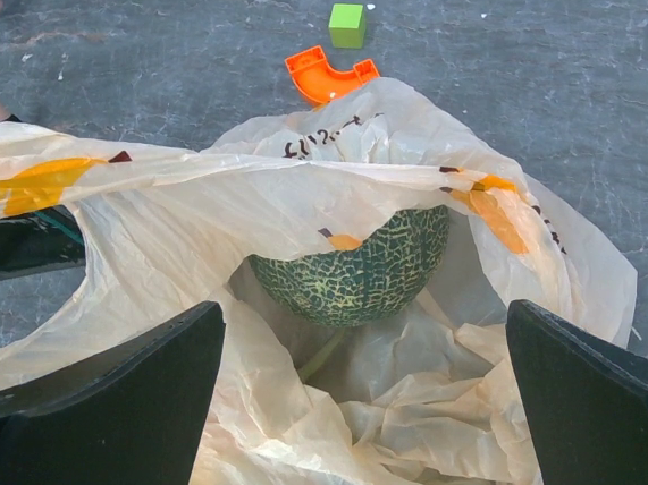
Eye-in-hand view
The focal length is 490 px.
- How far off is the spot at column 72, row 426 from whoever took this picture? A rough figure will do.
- approx. 8 cm
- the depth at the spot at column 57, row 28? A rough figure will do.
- approx. 49 cm
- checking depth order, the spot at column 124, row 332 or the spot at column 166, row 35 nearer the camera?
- the spot at column 124, row 332
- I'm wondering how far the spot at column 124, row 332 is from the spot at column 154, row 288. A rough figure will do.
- approx. 2 cm
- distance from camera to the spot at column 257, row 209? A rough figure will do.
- approx. 19 cm
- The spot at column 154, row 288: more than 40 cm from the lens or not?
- no
